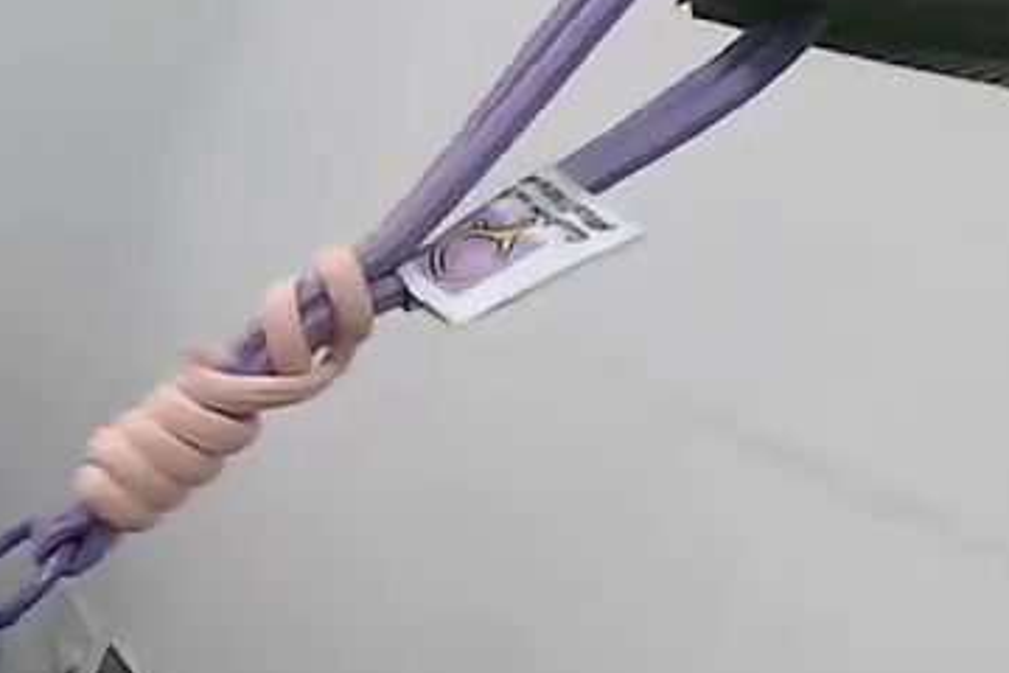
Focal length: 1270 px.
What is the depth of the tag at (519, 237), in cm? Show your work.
Physical size: about 3.4 cm
Edge pixels: (411, 291), (597, 200)
Apparent size = sqrt((597 - 411)^2 + (291 - 200)^2) = 207 px
Distance from the camera = focal length * physical size / apparent size = 1270 * 3.4 / 207 = 20.9 cm
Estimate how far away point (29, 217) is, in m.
1.80
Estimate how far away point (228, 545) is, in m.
1.41
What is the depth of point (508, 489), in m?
1.05
